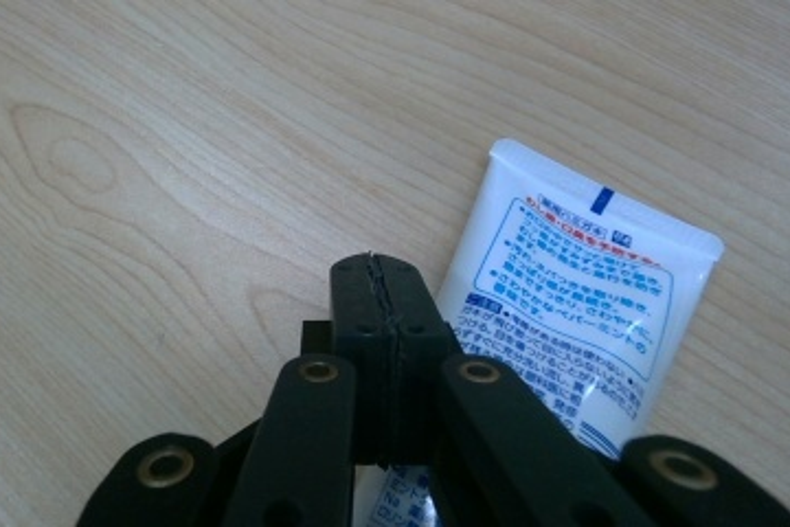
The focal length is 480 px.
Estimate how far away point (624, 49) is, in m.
0.146
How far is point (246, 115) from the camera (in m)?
0.143
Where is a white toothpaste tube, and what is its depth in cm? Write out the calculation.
Pixel: (576, 279)
Opposite edges: (456, 249), (675, 352)
Apparent size = sqrt((675 - 456)^2 + (352 - 249)^2) = 242 px
True size: about 5.8 cm
Distance = focal length * true size / apparent size = 480 * 5.8 / 242 = 11.5 cm
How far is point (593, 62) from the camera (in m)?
0.145
